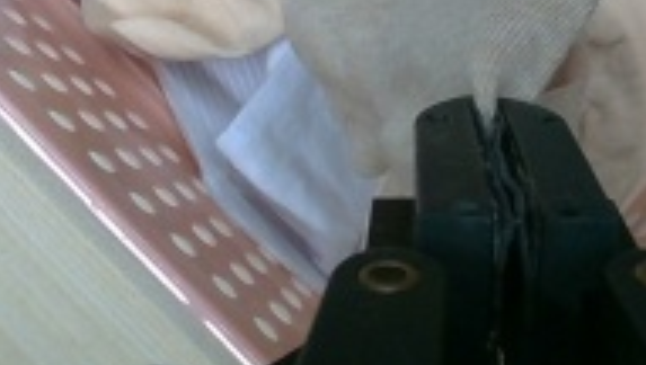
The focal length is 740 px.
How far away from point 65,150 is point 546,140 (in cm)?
13.1

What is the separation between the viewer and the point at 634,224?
221 mm

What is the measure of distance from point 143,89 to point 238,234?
6.8cm

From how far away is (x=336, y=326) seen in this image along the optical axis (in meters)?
0.07

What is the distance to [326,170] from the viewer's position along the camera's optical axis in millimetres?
237

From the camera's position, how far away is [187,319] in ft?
0.88

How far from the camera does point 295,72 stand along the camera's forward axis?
0.747ft

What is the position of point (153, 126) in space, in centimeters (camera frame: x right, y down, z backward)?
(-5.5, -1.9, -25.4)

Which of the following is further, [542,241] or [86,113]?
[86,113]

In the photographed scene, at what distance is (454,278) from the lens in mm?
80

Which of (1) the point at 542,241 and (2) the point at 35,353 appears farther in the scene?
(2) the point at 35,353

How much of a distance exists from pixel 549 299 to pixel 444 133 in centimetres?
2.9

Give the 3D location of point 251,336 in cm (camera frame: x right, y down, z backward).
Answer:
(-1.6, 3.7, -18.5)

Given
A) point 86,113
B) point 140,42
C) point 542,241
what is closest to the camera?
point 542,241

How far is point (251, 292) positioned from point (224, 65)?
0.08 meters

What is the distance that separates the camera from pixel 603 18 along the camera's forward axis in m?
0.23

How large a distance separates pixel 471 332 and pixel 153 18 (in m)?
0.18

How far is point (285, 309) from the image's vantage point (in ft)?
0.71

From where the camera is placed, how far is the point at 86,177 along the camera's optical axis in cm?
18.5

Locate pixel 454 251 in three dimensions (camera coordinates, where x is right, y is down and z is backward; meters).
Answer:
(0.014, 0.007, -0.079)

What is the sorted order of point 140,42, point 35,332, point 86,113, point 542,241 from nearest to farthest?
point 542,241, point 86,113, point 140,42, point 35,332

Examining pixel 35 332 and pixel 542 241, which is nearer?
pixel 542 241

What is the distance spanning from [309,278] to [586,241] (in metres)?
0.17
